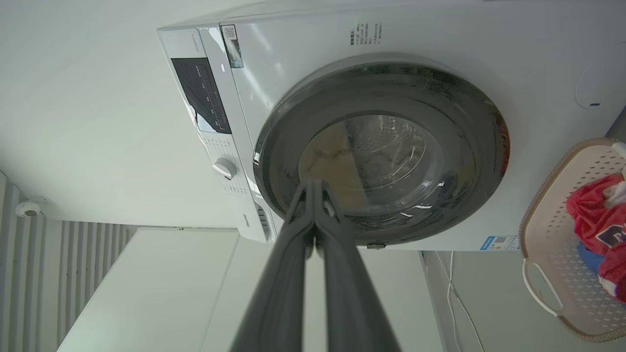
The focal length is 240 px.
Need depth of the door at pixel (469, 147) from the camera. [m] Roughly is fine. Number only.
0.4

